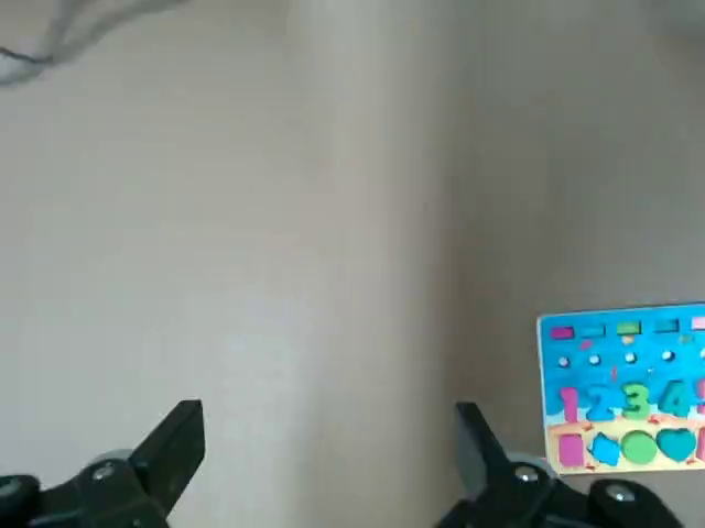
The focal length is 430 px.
Input: How far does the hand have to reach forward to get level with the board at pixel (622, 391)?
Output: About 298 millimeters
Input: From the wrist camera, does the board at pixel (622, 391) show up left or right of the gripper?
Output: Right
